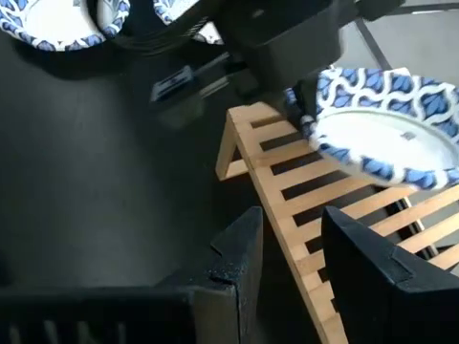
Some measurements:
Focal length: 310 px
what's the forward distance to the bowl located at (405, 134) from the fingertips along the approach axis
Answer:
About 8.4 in.
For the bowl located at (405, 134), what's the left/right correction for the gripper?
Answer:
5.0 in right.
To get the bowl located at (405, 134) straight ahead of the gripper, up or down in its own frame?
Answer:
Down.
